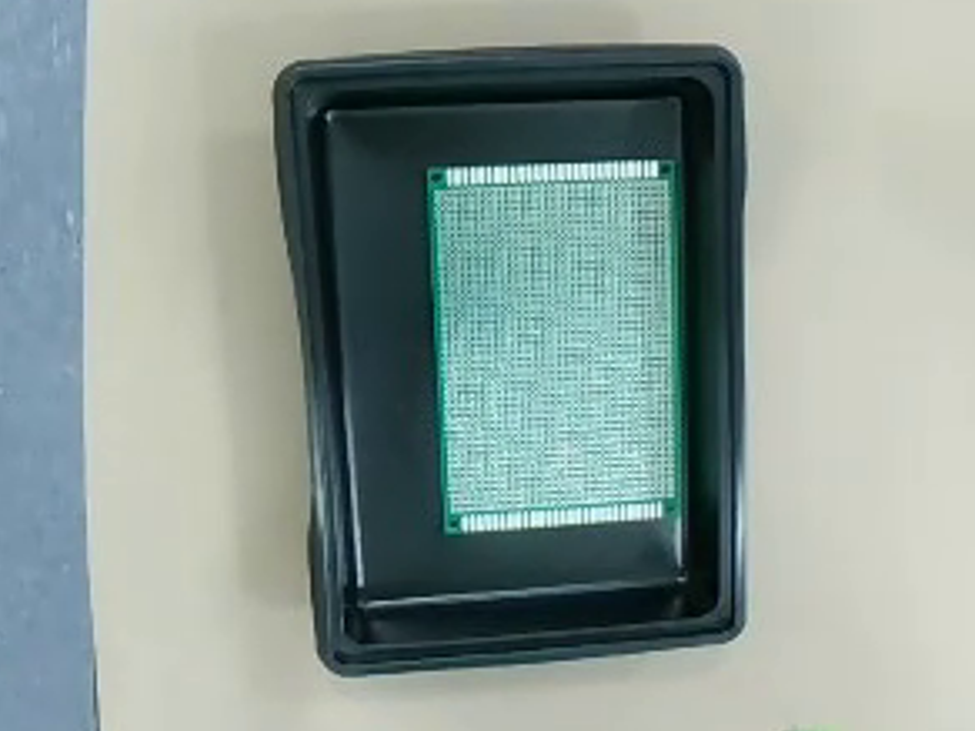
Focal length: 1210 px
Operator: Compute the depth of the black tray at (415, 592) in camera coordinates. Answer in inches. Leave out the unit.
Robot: 15.7
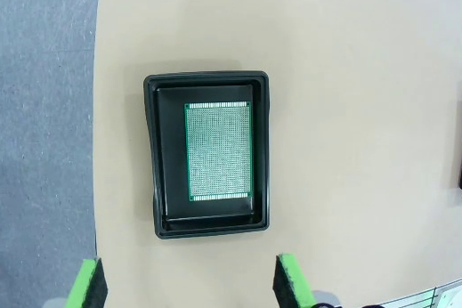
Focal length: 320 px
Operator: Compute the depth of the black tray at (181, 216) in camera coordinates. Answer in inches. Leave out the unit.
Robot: 15.7
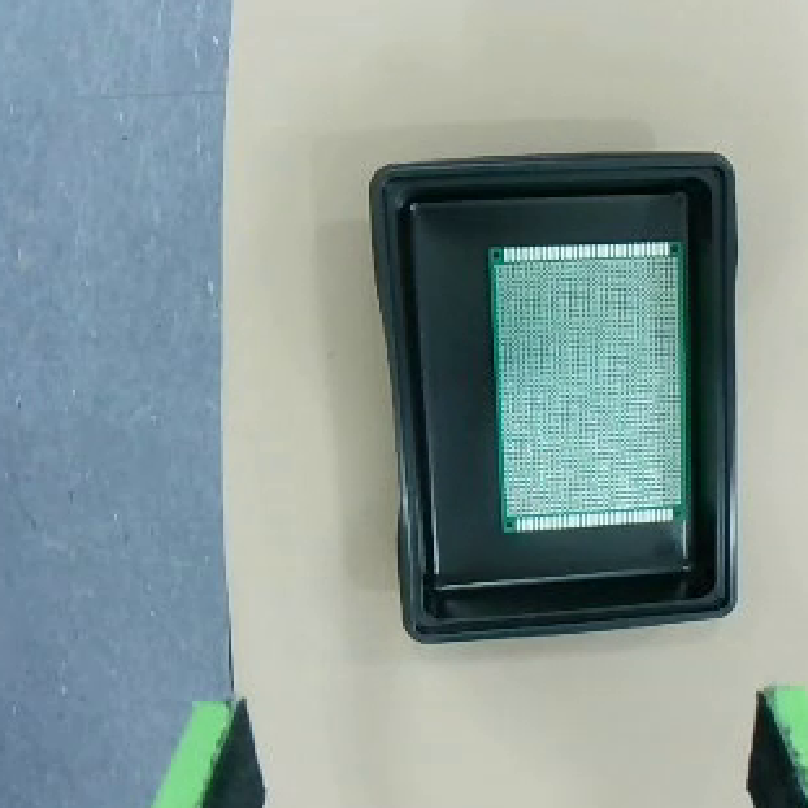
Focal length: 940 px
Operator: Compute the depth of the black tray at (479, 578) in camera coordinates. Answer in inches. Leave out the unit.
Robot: 15.7
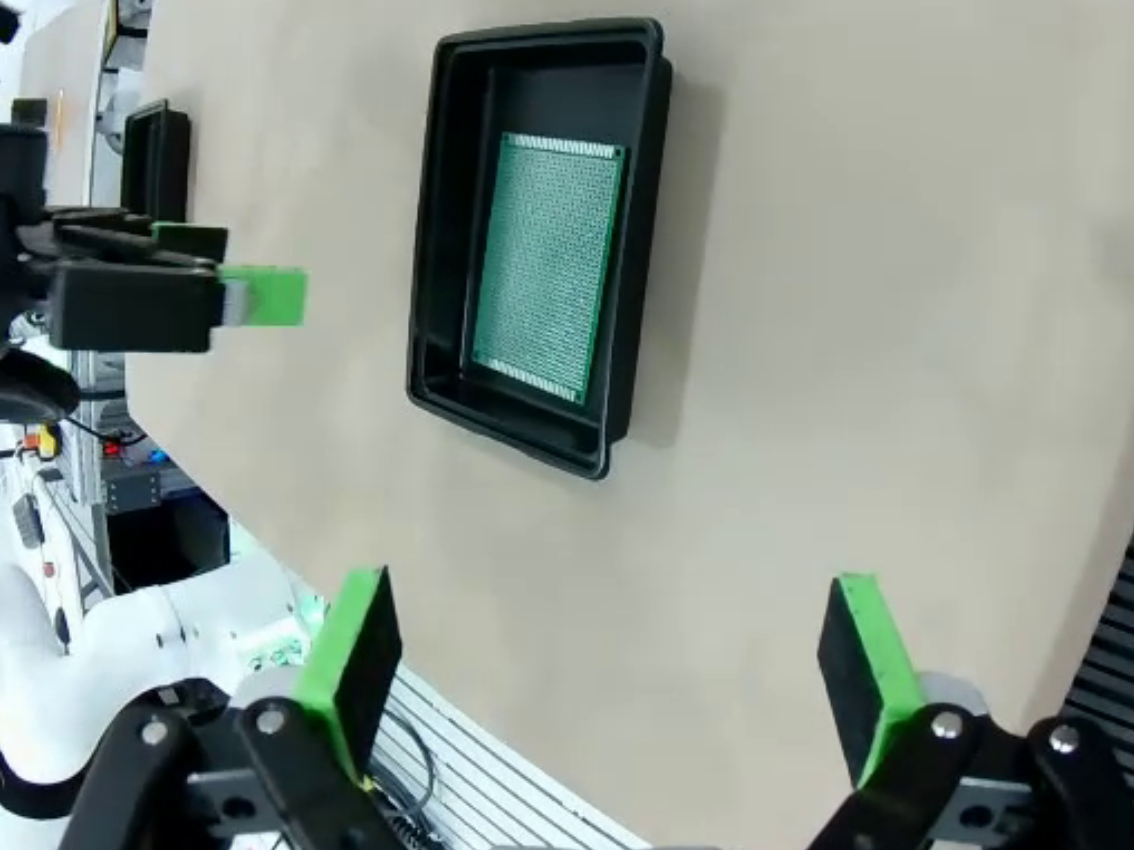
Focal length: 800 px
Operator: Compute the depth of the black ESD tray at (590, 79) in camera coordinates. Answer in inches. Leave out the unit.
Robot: 13.8
